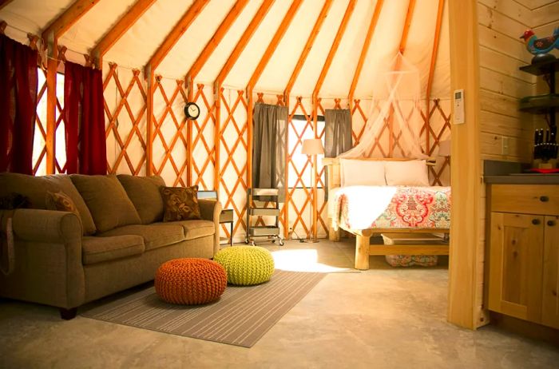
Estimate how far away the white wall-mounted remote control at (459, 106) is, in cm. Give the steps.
Edges: (459, 89), (459, 124)
Real size across the view ≈ 18.6 cm
Apparent size = 124 − 89 = 35 px
Focal length ≈ 380 px
Depth = focal length × real size / apparent size = 380 × 18.6 / 35 = 201.9 cm
